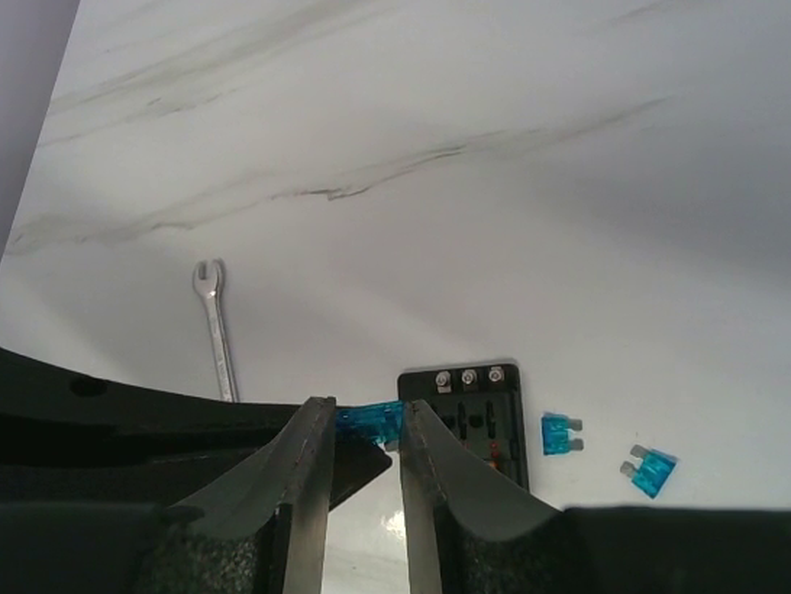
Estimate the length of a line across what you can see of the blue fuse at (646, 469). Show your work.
Actual size ≈ 1.8 cm
Edge pixels: (636, 485), (658, 450)
Size in the image = sqrt((658 - 636)^2 + (485 - 450)^2) = 41 px
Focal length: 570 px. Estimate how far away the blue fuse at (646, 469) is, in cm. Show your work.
Depth = focal length * actual size / size in the image = 570 * 1.8 / 41 = 25.0 cm
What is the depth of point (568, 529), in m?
0.038
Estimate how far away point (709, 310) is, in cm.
24.6
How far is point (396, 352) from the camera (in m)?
0.326
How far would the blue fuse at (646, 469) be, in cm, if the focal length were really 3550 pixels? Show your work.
Depth = focal length * actual size / size in the image = 3550 * 1.8 / 41 = 155.9 cm
